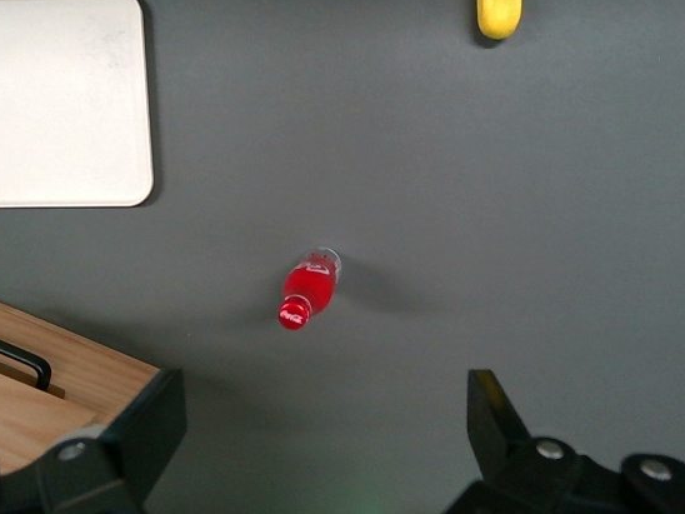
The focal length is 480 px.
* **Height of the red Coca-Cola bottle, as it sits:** 179 mm
